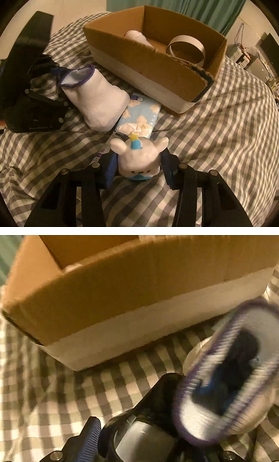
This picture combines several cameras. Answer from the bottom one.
Query: Estimate the camera's range to the cardboard box near x=149, y=270.
Result: 9.6 cm
Query: Say the depth of the purple cuff near x=234, y=370.
Result: 5.7 cm
Query: What's farther from the viewpoint: the spot at pixel x=78, y=393 or the spot at pixel x=158, y=269?
Result: the spot at pixel x=78, y=393
Query: Any idea how far the cardboard box near x=149, y=270 is from the purple cuff near x=234, y=370?
Result: 7.0 cm
Query: Distance from camera to the spot at pixel x=176, y=338: does it exceed 8 cm?
Result: yes
